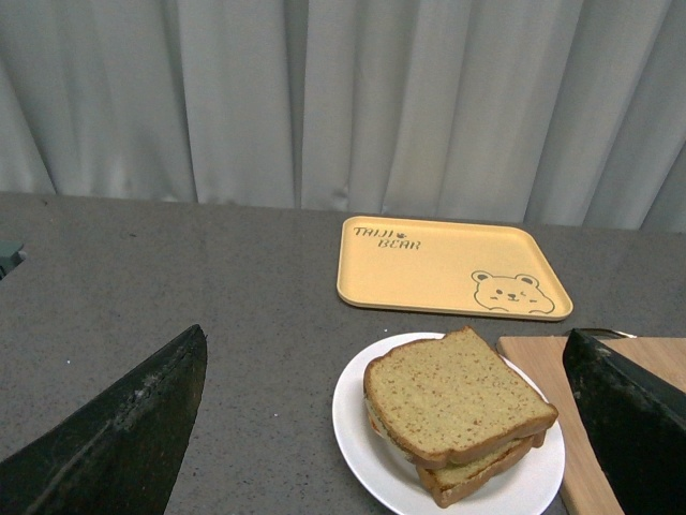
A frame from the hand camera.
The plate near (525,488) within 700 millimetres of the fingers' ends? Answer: Yep.
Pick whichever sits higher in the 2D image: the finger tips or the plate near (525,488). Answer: The finger tips.
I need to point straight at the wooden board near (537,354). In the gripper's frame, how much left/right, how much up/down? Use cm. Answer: 21 centimetres to the right and 26 centimetres down.
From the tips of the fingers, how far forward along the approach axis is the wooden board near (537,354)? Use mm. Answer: 280 millimetres.
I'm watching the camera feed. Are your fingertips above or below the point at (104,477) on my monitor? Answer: Above.
